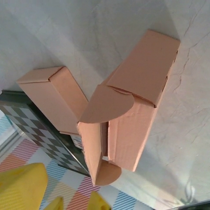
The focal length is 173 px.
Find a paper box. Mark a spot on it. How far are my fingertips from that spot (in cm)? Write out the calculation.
Where the fingertips would meet: at (131, 170), depth ≈ 9.3 cm
Paper box: at (130, 118), depth ≈ 14.9 cm
Ahead = object depth - fingertip depth = 14.9 - 9.3 = 5.6 cm
Right of the fingertips ≈ 0.0 cm
Down from the fingertips ≈ -2.4 cm
Straight-line distance = √(ahead² + right² + down²) = √(5.6² + 0.0² + (-2.4)²) = 6.1 cm
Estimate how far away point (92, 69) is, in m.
0.28
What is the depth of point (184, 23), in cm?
17.5
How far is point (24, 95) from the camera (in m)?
0.42
